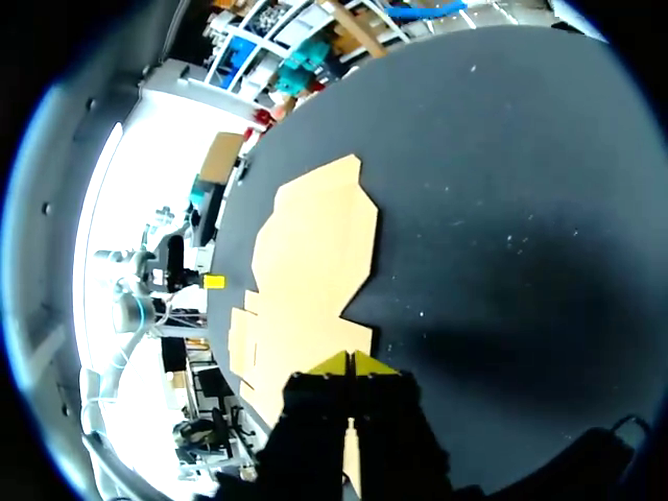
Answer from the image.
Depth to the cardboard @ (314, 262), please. about 24.8 cm
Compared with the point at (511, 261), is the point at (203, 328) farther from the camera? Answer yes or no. yes
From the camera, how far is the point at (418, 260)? about 16.3 cm
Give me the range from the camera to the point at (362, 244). about 20.1 cm
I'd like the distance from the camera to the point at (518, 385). about 9.3 cm
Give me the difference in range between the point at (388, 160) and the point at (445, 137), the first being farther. about 4.1 cm
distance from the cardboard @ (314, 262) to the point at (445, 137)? about 19.1 cm
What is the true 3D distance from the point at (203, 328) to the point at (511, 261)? about 210.0 cm
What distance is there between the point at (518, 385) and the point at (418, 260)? about 12.0 cm
